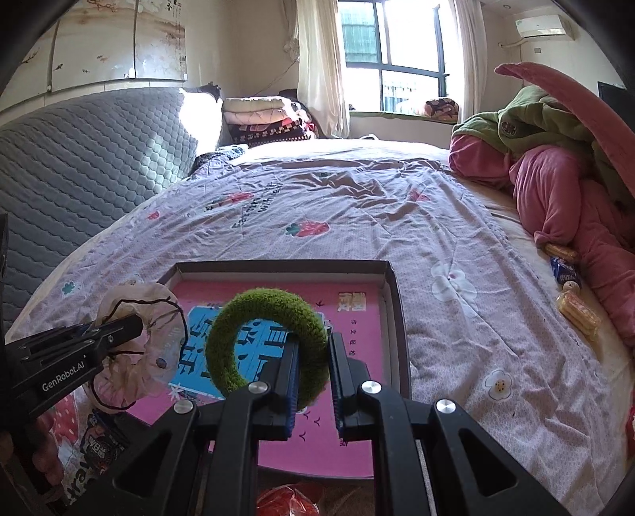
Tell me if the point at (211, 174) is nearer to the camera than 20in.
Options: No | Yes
No
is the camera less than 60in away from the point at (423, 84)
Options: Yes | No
No
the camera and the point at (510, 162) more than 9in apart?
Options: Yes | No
Yes
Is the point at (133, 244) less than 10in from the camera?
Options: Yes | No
No
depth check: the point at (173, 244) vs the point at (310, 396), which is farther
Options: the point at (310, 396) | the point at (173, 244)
the point at (173, 244)
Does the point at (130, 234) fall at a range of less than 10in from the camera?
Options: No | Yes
No
